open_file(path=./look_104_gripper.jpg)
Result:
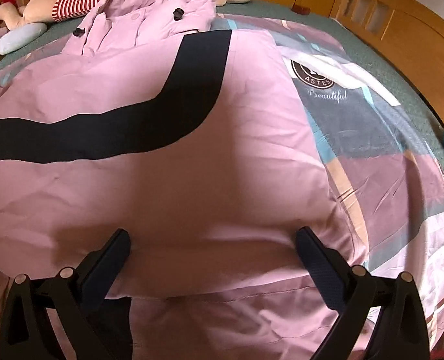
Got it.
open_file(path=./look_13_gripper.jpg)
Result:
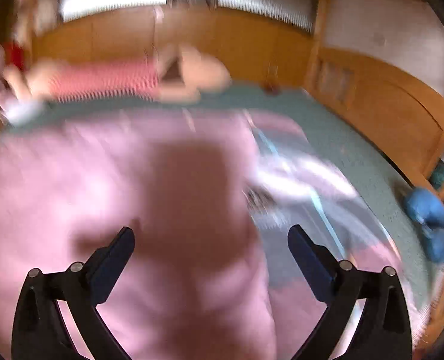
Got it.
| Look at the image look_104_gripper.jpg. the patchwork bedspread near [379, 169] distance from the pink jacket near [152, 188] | 26.2cm. |
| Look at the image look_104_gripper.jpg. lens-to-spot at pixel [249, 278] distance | 9.5cm. |
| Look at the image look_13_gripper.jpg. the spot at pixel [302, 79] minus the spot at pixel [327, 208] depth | 83.8cm. |
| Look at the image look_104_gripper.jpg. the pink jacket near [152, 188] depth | 11.5cm. |
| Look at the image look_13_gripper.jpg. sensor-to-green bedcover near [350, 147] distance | 58.7cm. |
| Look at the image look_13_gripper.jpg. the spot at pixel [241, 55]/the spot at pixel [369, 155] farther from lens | The spot at pixel [241, 55]. |
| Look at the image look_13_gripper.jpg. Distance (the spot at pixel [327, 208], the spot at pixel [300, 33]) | 126.2cm. |
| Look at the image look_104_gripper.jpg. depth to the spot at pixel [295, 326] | 8.0cm. |
